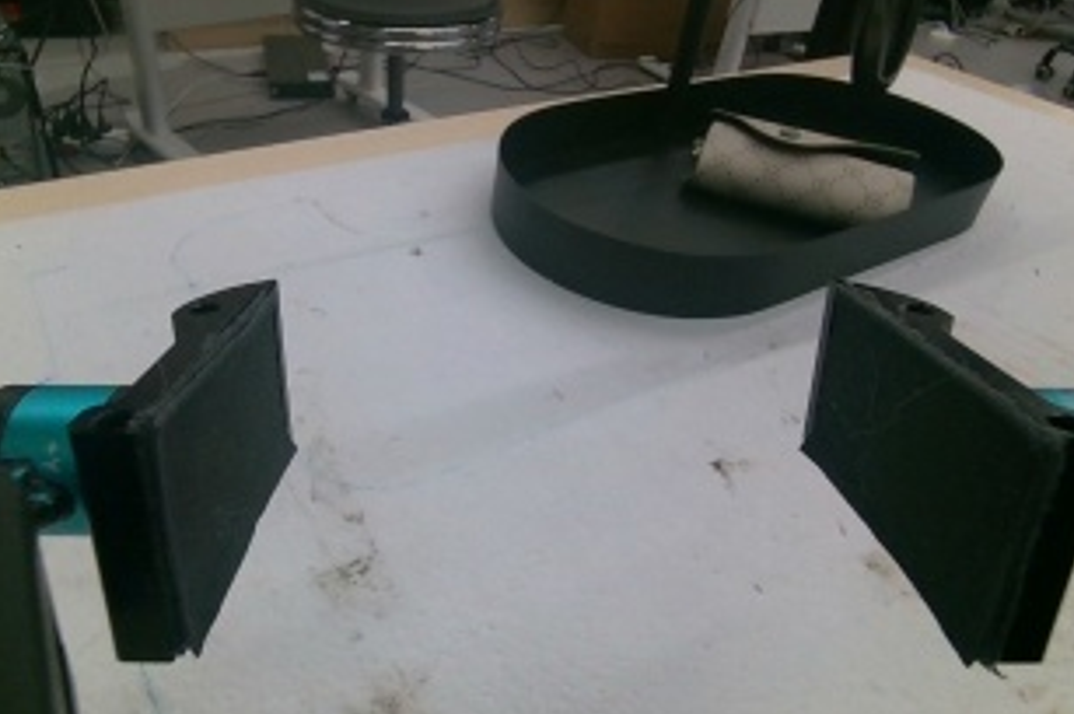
- the small pouch at (834, 180) physical width (mm): 41
- max dimension of the small pouch at (834, 180) (mm): 101
